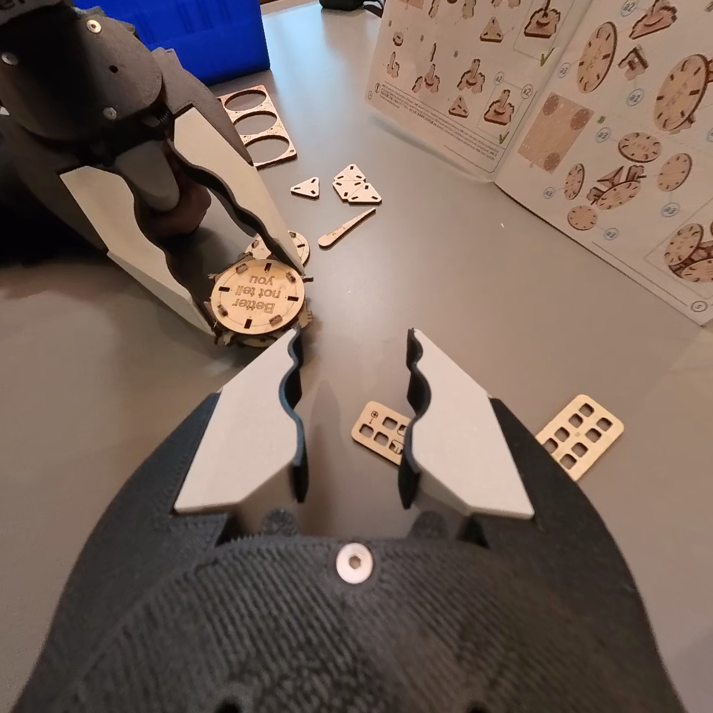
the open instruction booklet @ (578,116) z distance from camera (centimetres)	19.9
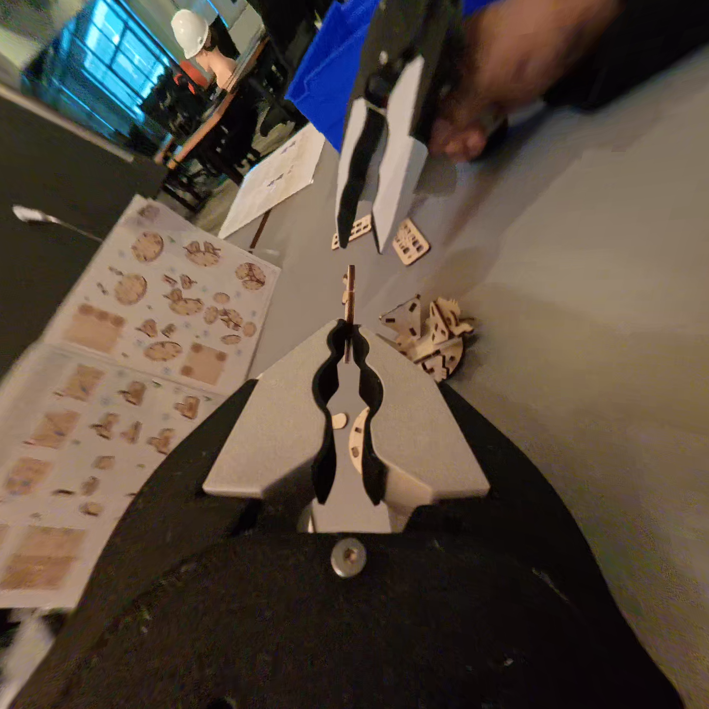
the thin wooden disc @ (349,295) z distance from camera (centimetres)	14.9
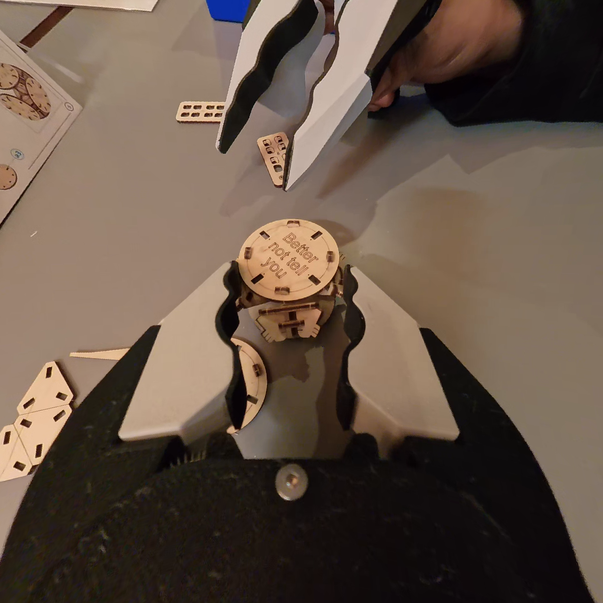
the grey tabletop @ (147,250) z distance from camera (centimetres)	18.8
